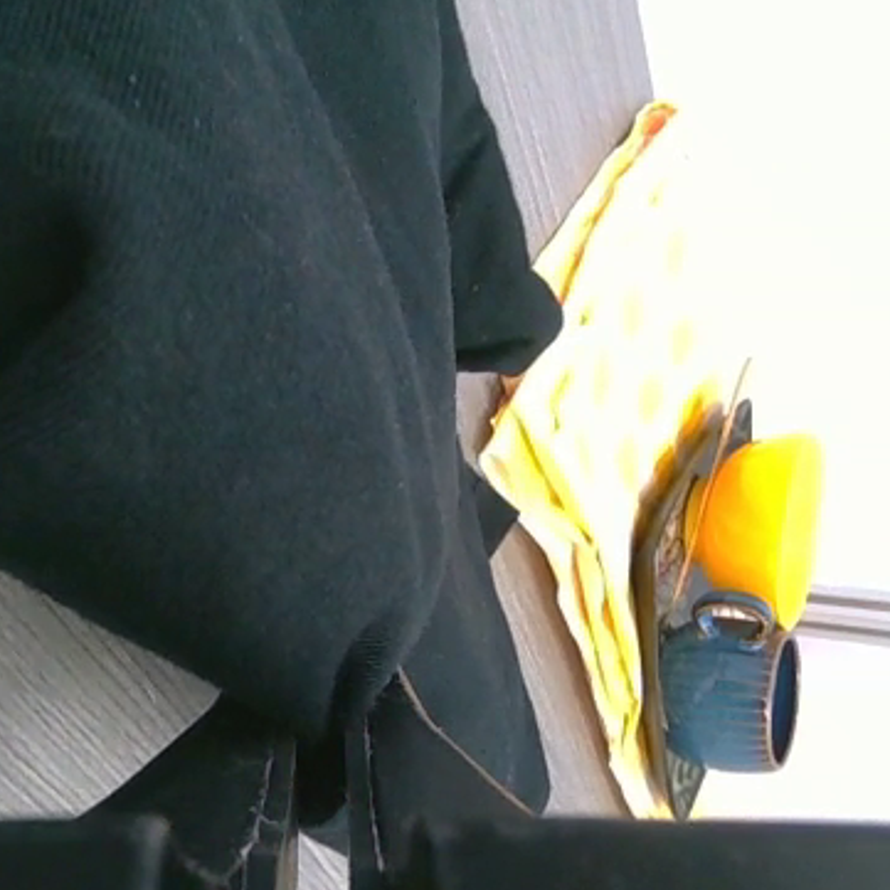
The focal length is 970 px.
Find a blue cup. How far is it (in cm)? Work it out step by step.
Location: (728, 666)
Edge pixels: (729, 592), (729, 770)
Apparent span = 770 - 592 = 178 px
Real span ≈ 9.4 cm
Depth = focal length × real span / apparent span = 970 × 9.4 / 178 = 51.2 cm
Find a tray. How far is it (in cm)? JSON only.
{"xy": [659, 541], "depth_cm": 48.2}
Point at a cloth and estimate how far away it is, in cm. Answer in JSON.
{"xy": [159, 232], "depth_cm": 9.8}
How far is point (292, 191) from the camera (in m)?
0.116
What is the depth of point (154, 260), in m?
0.098
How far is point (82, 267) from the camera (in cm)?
9.7
